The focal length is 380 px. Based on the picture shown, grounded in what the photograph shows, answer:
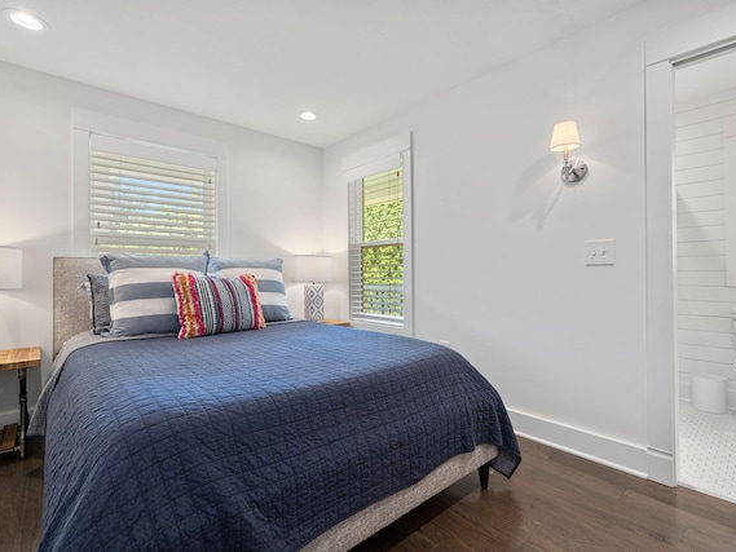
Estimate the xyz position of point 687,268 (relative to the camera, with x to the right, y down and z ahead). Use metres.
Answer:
(2.54, -0.06, 3.05)

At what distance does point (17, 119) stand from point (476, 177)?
121 inches

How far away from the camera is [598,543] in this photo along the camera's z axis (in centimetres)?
147

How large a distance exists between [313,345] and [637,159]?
1.91 meters

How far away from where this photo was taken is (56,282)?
257 cm

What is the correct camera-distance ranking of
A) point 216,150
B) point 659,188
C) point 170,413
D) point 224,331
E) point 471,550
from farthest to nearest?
point 216,150, point 224,331, point 659,188, point 471,550, point 170,413

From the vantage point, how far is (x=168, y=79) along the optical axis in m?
2.65

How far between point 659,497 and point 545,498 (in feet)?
1.72

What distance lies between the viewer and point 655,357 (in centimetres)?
192

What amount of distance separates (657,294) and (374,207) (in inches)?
90.3

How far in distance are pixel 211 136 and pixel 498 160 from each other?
2392 mm

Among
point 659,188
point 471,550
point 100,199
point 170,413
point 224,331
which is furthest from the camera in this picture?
point 100,199

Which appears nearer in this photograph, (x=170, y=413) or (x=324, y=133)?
(x=170, y=413)

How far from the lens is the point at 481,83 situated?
8.75 ft

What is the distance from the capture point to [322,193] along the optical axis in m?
4.13

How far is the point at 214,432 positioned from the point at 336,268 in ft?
9.74

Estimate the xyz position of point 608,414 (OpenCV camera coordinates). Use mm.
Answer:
(1312, 756, 2093)

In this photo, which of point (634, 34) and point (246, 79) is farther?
point (246, 79)

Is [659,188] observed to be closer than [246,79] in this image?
Yes

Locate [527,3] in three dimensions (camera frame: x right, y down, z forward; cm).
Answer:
(81, -139, 196)

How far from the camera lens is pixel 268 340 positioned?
2048mm

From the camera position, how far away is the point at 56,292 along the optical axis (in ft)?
8.42

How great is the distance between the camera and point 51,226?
259 cm
